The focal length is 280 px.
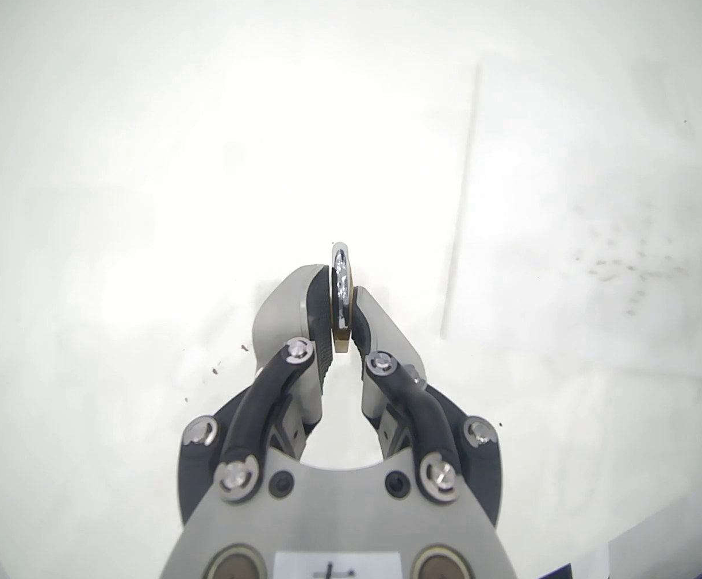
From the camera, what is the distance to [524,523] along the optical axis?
0.202m

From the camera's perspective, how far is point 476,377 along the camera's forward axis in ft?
0.626

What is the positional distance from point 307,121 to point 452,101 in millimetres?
99

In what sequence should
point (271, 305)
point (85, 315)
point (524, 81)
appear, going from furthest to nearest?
point (524, 81)
point (85, 315)
point (271, 305)

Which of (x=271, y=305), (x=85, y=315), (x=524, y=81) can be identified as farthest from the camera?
(x=524, y=81)

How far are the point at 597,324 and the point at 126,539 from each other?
37.1 cm

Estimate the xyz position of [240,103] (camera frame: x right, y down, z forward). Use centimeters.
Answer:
(-6.9, -11.6, 16.8)

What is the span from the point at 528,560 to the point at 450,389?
0.570 ft

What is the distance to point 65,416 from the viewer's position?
0.158 meters

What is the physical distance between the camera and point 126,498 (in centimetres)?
16.5

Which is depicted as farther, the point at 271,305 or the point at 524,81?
the point at 524,81

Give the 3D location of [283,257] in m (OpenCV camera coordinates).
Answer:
(-0.042, -0.020, 0.173)

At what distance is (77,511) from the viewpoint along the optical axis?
0.161 m

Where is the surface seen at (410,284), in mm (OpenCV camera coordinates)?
(39, -3, 183)

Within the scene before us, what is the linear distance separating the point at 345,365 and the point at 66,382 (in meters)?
0.178

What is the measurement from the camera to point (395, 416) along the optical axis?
0.076 meters

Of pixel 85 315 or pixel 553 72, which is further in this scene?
pixel 553 72

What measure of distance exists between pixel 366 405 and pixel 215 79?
8.13 inches

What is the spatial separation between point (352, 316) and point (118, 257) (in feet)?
0.507

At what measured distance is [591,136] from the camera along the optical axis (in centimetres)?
19.7

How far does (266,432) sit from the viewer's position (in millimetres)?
66

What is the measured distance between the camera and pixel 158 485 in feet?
0.549

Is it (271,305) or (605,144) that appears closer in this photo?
(271,305)
